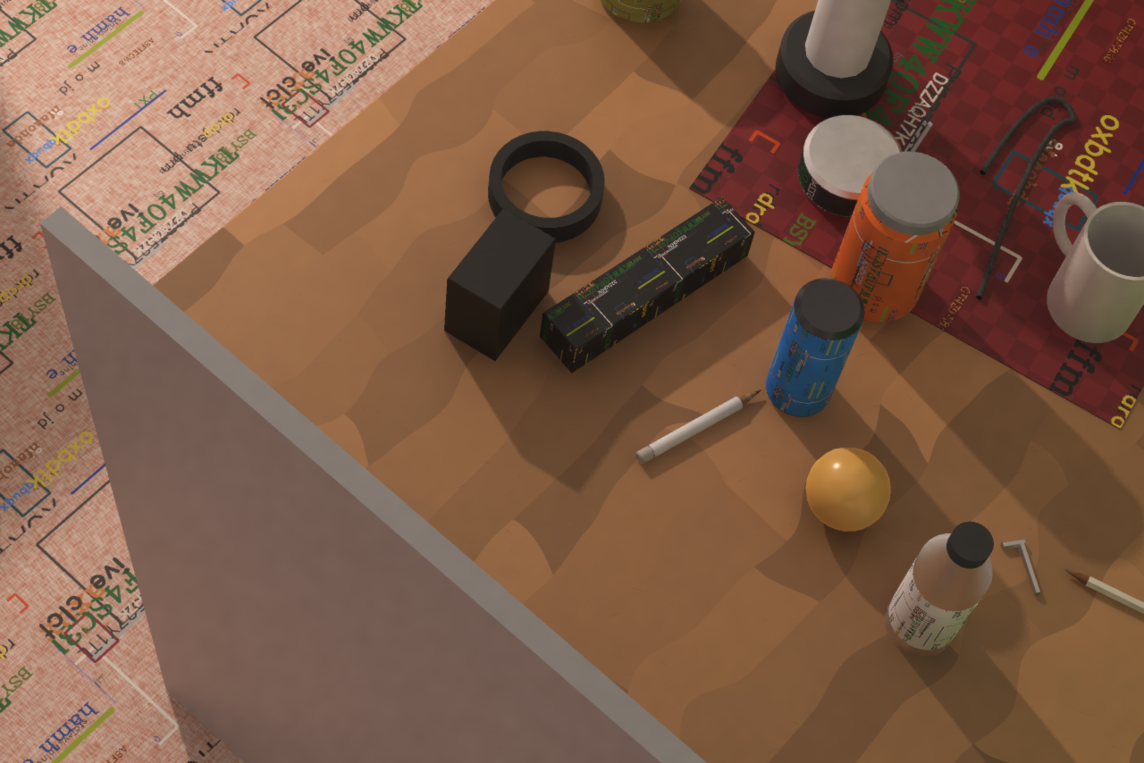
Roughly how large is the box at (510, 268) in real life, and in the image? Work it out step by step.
Actual size ≈ 11.1 cm
Endpoints: (457, 338), (540, 229)
Apparent size = √((540 − 457)² + (338 − 229)²) = 137 px
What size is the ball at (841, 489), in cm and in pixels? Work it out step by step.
Actual size ≈ 6.3 cm
Endpoints: (806, 489), (890, 489)
Apparent size = 890 − 806 = 84 px
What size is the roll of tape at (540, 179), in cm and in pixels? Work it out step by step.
Actual size ≈ 9.6 cm
Endpoints: (494, 159), (600, 205)
Apparent size = √((600 − 494)² + (205 − 159)²) = 116 px
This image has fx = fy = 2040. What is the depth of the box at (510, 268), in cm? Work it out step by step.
Distance = focal length × actual size ÷ apparent size = 2040 × 11.1 ÷ 137 = 165.3 cm
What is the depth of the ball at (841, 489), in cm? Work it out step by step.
Distance = focal length × actual size ÷ apparent size = 2040 × 6.3 ÷ 84 = 153.0 cm
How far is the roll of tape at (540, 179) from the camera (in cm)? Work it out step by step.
Distance = focal length × actual size ÷ apparent size = 2040 × 9.6 ÷ 116 = 168.8 cm
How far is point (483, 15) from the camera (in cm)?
178.0
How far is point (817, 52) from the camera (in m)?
1.722
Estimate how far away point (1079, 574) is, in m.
1.568
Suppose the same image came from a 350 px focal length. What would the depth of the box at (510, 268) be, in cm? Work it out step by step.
Distance = focal length × actual size ÷ apparent size = 350 × 11.1 ÷ 137 = 28.4 cm
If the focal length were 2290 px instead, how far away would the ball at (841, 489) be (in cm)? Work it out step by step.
Distance = focal length × actual size ÷ apparent size = 2290 × 6.3 ÷ 84 = 171.8 cm
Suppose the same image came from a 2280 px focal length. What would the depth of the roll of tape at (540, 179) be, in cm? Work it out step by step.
Distance = focal length × actual size ÷ apparent size = 2280 × 9.6 ÷ 116 = 188.7 cm
